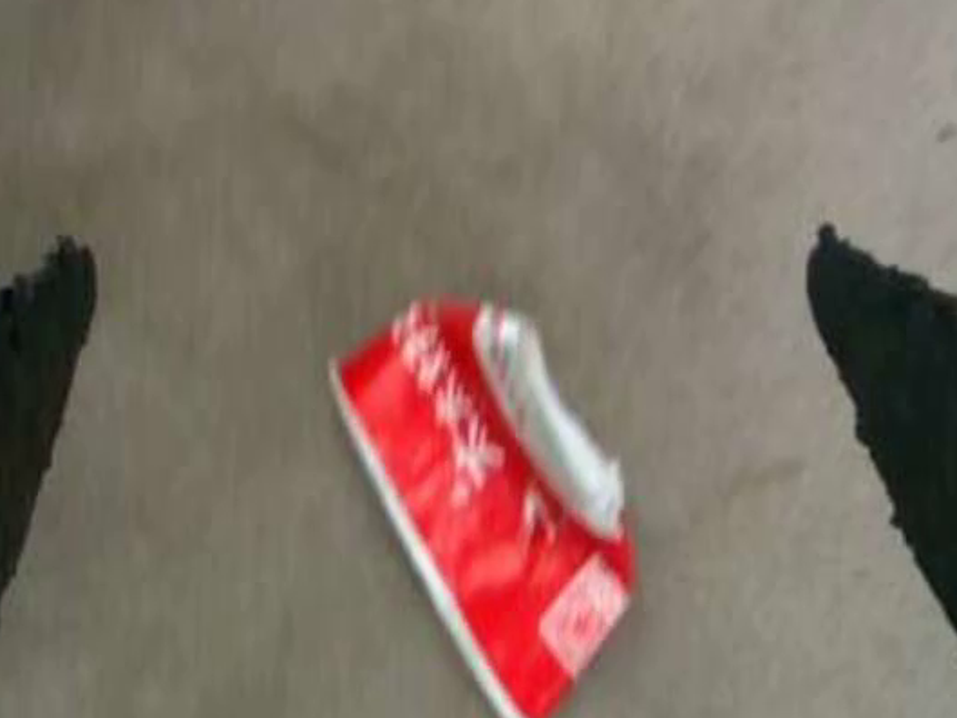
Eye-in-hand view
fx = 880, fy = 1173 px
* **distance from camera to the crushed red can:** 0.421m.
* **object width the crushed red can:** 0.096m.
